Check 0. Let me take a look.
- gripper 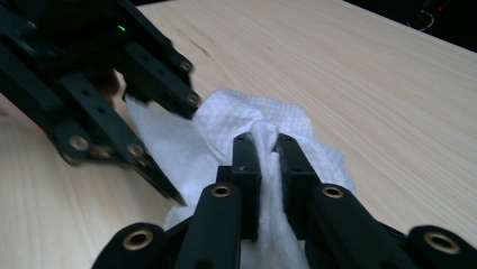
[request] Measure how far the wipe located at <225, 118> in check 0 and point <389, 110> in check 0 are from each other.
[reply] Approximately 21.4 cm
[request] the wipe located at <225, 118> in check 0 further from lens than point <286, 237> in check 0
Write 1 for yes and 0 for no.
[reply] 1
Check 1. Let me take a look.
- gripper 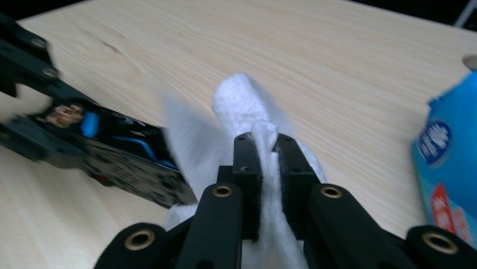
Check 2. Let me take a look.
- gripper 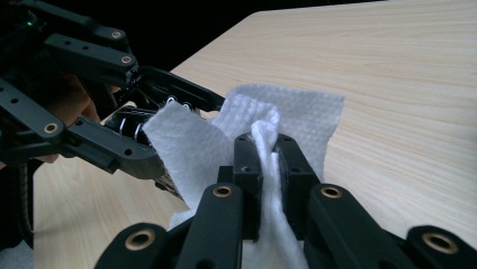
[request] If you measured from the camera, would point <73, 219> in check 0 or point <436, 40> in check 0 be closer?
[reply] Point <73, 219> in check 0
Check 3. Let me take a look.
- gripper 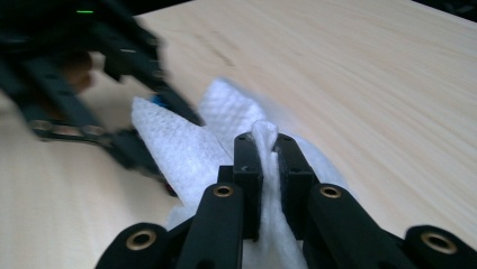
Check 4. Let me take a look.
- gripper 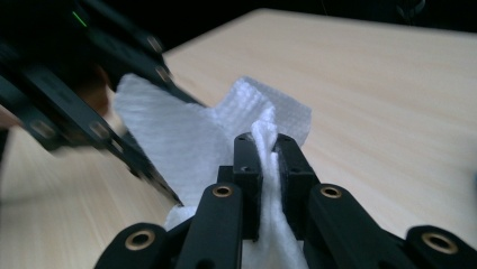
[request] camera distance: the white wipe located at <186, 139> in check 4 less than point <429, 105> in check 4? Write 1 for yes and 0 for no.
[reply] 1
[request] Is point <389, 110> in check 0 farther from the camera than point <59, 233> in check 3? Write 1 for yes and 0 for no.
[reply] 1
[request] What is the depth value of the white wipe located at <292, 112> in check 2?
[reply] Approximately 11.5 cm
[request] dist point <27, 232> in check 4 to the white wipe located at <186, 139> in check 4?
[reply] Approximately 24.7 cm
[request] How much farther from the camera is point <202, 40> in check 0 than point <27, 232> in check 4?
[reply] 9.7 cm
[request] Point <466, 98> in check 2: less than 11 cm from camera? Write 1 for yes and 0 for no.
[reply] 0
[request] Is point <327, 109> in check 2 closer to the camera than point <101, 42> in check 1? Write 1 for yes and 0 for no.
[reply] 1
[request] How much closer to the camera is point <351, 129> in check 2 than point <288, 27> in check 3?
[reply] 10.7 cm
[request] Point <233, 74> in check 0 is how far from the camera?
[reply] Approximately 28.6 cm
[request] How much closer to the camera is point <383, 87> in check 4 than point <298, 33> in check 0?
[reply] 7.1 cm
